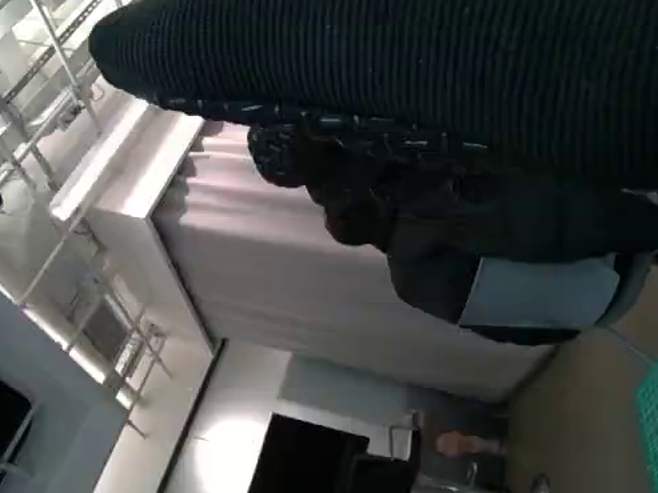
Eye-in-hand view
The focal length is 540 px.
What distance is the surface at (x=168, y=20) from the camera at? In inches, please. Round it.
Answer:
roughly 3 inches
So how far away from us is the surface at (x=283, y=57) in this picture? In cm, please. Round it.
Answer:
roughly 7 centimetres
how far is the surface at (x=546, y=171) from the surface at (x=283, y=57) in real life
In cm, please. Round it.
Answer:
roughly 3 centimetres
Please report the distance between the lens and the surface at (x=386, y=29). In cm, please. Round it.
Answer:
roughly 6 centimetres
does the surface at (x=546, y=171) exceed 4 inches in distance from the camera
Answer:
no
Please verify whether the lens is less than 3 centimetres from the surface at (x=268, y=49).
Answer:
no
